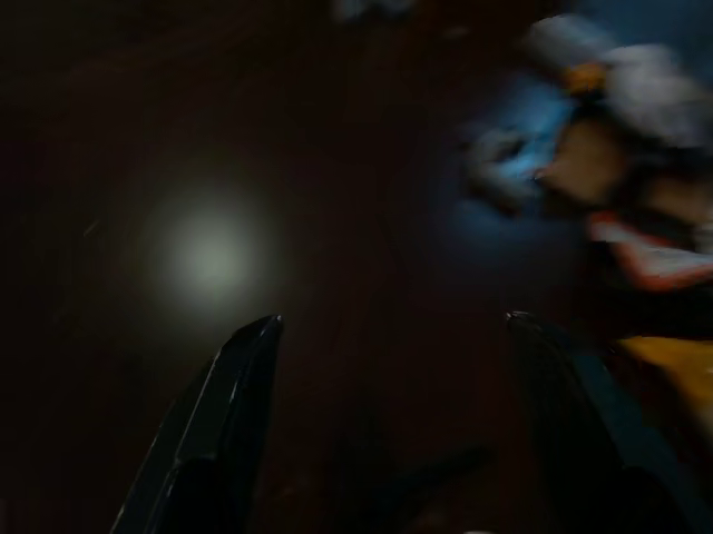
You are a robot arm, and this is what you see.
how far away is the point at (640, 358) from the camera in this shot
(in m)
0.203m, roughly.
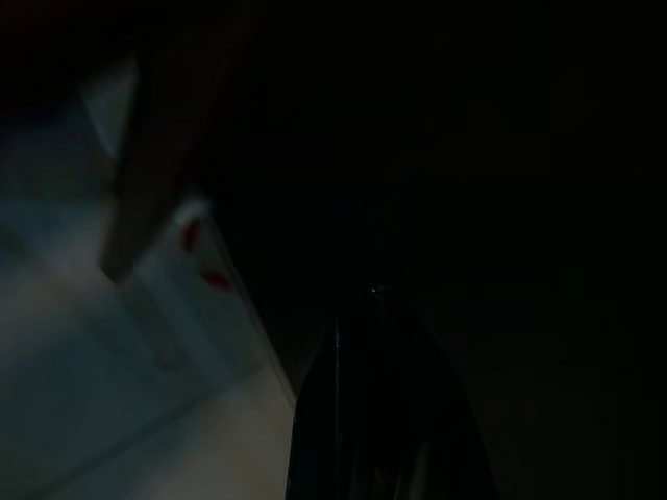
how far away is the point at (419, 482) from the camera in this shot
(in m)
0.065m, roughly.
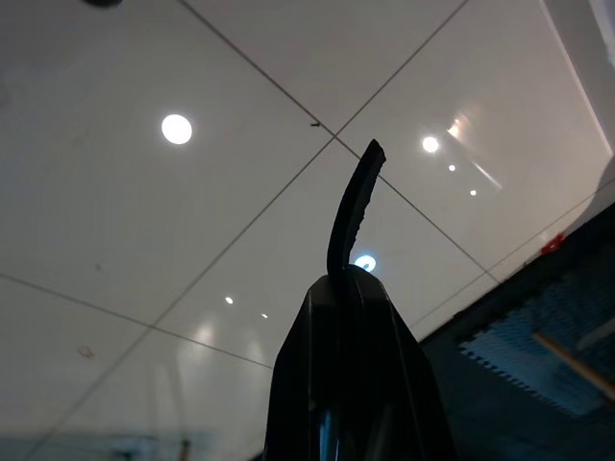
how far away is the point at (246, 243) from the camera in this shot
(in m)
0.846m, roughly.
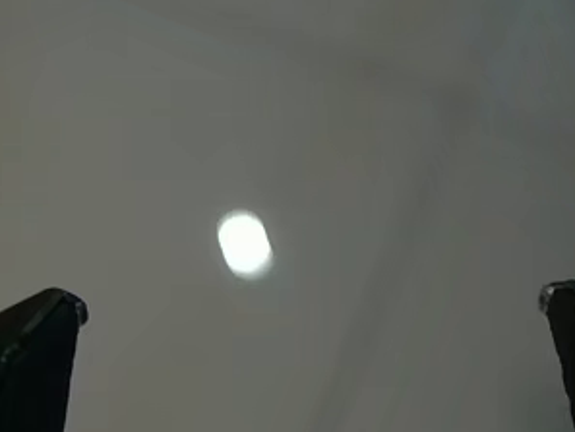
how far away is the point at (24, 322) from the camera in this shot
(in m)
0.094m, roughly.
